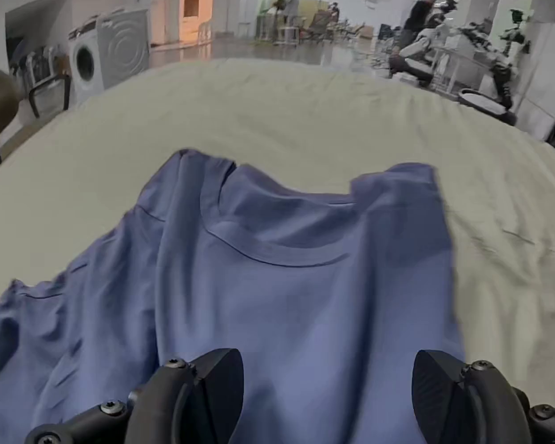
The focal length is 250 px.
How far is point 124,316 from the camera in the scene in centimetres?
15.8

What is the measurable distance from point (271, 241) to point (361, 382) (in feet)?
0.395

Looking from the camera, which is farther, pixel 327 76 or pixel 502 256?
pixel 327 76

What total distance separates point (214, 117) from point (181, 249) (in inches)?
10.96

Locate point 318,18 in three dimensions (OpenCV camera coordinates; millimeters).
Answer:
(657, -4699, 4580)

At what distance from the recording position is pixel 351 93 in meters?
0.539

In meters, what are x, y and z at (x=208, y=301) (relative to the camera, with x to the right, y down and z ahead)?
(-0.049, 0.053, 0.166)

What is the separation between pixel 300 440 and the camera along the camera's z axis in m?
0.102

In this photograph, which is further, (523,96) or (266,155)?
(523,96)

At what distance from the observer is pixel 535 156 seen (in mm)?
454

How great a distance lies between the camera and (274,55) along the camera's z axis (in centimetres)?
376.4

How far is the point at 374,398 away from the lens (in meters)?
0.116

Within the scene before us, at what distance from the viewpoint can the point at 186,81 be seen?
1.947 feet

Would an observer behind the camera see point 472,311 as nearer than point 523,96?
Yes

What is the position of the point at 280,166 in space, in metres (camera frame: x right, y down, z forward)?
(0.003, -0.063, 0.284)

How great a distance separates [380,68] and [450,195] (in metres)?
4.307

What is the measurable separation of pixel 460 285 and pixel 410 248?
0.063m

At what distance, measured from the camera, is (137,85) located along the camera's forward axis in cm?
61.8

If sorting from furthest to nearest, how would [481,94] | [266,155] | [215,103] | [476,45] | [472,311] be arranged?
[481,94] > [476,45] > [215,103] > [266,155] > [472,311]

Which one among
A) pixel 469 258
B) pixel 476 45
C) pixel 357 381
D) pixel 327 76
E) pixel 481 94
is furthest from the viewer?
pixel 481 94

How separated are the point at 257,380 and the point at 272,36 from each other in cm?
615.2

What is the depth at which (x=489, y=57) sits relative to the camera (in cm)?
163.4
